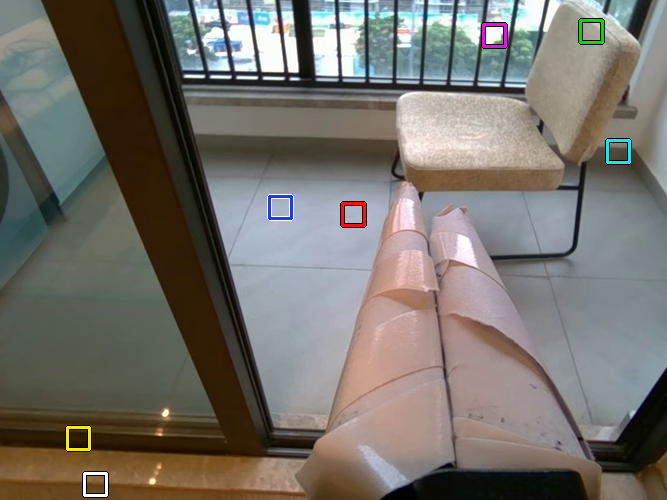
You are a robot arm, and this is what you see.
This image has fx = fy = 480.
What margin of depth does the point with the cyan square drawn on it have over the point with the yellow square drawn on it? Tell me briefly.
By about 0.97m.

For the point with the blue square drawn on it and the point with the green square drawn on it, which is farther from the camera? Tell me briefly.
The point with the blue square drawn on it is more distant.

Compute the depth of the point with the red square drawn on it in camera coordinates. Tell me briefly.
Its depth is about 1.96m.

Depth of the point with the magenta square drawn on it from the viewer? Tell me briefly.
It's 2.04m away.

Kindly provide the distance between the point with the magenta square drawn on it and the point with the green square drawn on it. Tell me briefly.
The distance is about 0.66m.

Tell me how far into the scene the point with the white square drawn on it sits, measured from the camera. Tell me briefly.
It's 1.14m away.

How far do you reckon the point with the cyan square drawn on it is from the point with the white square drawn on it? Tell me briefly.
I'd say 2.38m.

